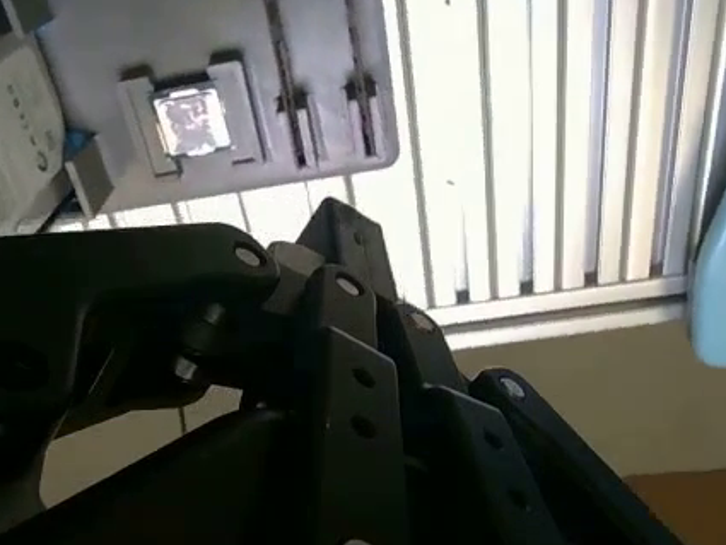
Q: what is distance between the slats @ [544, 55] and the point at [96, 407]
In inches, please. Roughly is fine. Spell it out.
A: Thirteen inches.
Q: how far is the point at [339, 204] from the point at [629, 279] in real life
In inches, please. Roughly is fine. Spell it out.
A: Thirteen inches.
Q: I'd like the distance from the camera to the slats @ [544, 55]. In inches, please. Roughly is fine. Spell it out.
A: Fourteen inches.
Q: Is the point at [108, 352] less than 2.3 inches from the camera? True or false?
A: False.
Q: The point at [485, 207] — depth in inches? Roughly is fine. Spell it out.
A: Sixteen inches.
